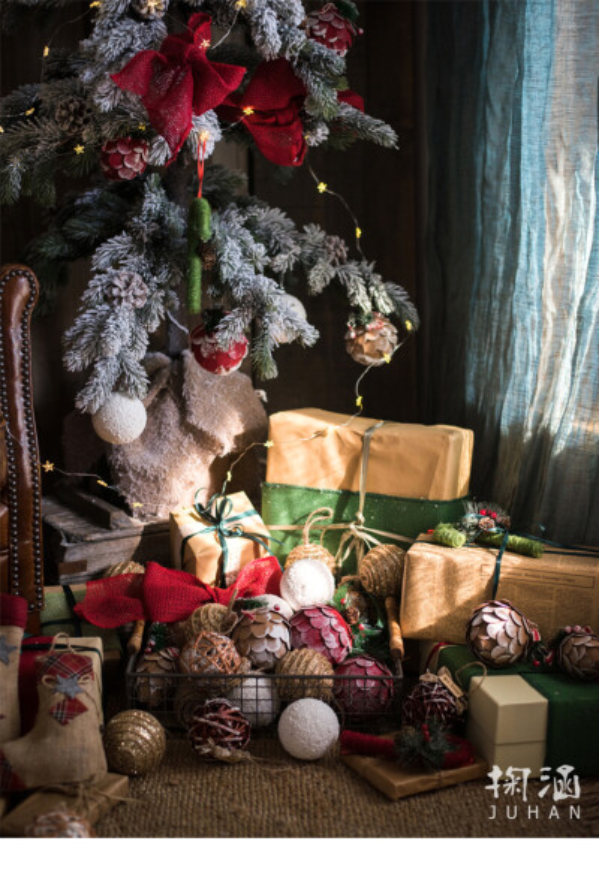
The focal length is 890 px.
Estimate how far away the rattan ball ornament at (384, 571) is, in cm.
177.3
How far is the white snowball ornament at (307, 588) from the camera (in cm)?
169.8
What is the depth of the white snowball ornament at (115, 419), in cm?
179.8
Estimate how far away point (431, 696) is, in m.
1.475
